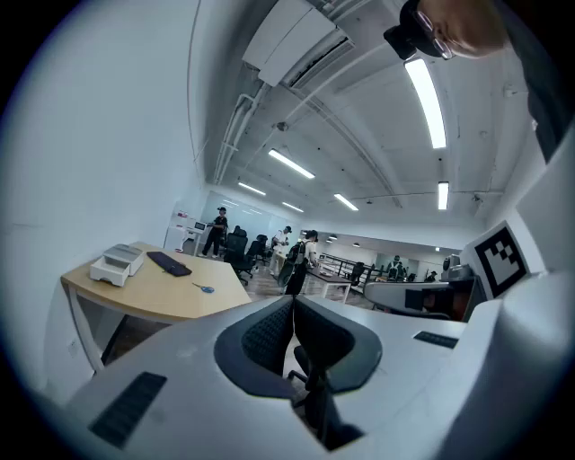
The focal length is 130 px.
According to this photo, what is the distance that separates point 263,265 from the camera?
16.314ft

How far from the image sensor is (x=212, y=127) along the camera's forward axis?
2.05 meters

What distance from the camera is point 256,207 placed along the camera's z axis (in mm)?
5409

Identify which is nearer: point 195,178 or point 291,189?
point 195,178

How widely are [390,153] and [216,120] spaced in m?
3.56

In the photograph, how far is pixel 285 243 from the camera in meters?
4.16

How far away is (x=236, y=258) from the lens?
2750 mm

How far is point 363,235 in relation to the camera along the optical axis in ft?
15.95

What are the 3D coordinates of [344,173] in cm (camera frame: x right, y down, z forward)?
(162.3, -169.0, 373.0)

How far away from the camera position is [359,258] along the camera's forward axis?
5.10 meters

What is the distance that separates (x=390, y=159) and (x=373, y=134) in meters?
0.79

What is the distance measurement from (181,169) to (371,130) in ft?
10.41

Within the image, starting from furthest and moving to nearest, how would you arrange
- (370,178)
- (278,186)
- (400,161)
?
(278,186) → (370,178) → (400,161)

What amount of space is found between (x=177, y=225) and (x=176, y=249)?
0.40m

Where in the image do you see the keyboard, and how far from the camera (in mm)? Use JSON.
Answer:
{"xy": [169, 263], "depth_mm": 762}

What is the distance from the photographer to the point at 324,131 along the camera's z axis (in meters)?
2.42

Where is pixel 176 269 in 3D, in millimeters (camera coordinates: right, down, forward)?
(-759, 259, 738)

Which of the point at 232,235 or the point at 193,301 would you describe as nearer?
the point at 193,301
